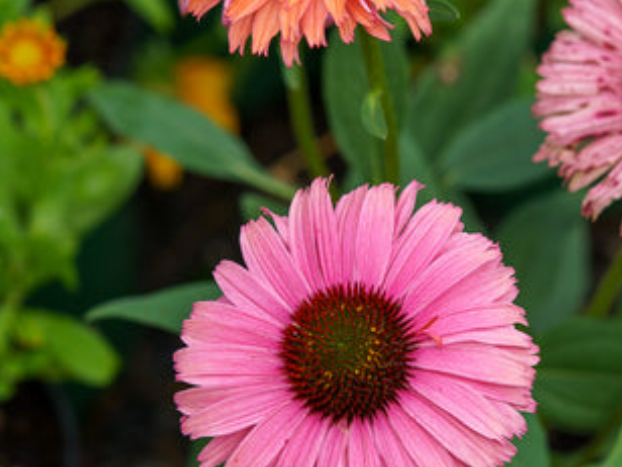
i need the depth for the pink coneflower bloom at (358, 366) 0.573 metres
Please tell me the depth of the blurred green leaf at (182, 134) as seen from the camera. 0.748 metres
In this image, is point (166, 77) over 3 metres away from the camera? True or false? false
